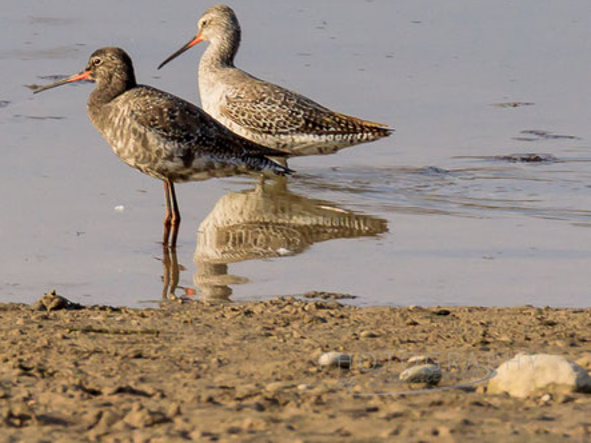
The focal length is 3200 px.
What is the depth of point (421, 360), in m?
13.215
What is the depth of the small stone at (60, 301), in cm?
1544.5
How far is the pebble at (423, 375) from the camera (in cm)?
1242.2
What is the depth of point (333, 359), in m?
12.977
